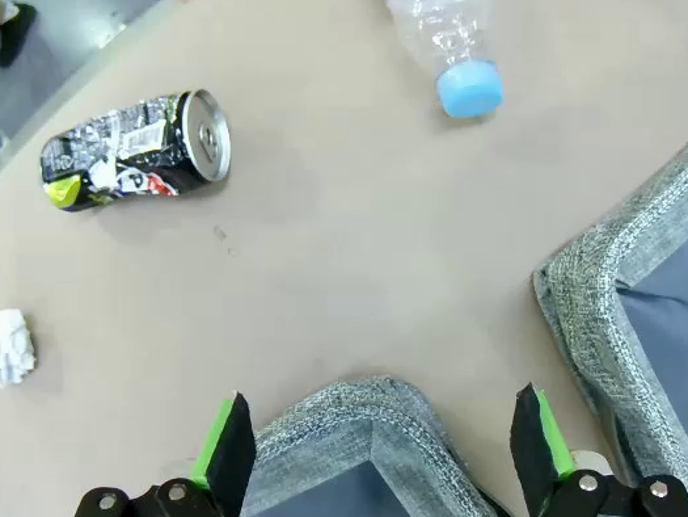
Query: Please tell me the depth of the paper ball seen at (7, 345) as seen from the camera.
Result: 10.3 inches
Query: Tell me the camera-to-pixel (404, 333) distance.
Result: 9.3 inches
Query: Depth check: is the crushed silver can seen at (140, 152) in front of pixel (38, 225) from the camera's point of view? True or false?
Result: true
